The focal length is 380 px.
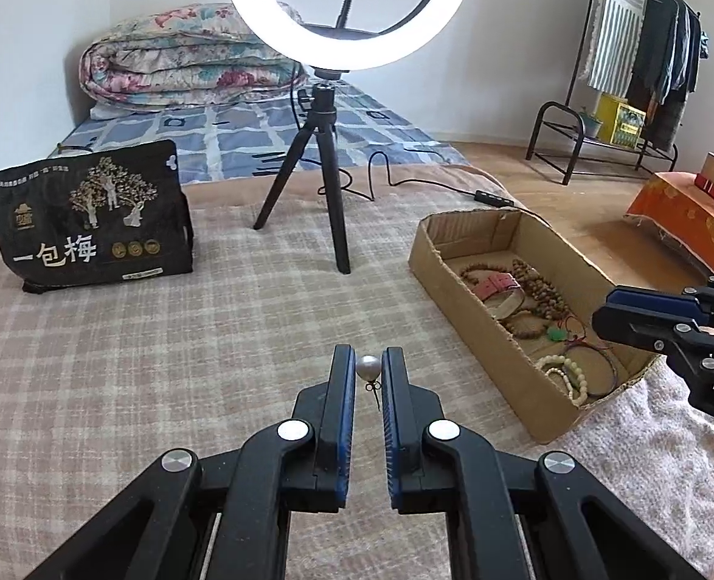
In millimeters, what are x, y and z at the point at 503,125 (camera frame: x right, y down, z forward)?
(873, -964, 1947)

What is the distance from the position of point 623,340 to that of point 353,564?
0.201 meters

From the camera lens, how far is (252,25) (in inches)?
9.84

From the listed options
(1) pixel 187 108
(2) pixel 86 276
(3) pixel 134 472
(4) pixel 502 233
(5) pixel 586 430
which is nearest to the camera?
(3) pixel 134 472

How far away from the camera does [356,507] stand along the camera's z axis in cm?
22.2

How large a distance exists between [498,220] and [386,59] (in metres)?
0.235

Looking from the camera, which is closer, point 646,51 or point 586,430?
point 586,430

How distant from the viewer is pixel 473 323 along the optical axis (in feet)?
1.044

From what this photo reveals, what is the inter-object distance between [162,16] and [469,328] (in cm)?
110.8

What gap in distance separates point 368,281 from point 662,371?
37.2 cm

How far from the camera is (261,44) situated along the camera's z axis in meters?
0.904

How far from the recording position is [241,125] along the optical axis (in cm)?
83.3

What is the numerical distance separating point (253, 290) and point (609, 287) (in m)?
0.382

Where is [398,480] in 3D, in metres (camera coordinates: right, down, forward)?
(0.009, 0.041, 0.073)

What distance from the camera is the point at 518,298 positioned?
350 mm

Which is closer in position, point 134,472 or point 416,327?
point 134,472

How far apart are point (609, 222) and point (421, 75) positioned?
1.153 meters

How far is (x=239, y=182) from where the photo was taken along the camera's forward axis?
549 mm

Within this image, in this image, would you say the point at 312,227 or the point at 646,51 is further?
the point at 646,51

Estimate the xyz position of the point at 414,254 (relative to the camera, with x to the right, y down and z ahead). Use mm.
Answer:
(63, -39, 406)

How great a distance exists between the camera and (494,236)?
0.451 metres

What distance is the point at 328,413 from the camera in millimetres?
88

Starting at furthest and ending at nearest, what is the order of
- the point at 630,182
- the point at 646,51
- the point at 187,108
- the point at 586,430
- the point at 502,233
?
1. the point at 630,182
2. the point at 646,51
3. the point at 187,108
4. the point at 502,233
5. the point at 586,430
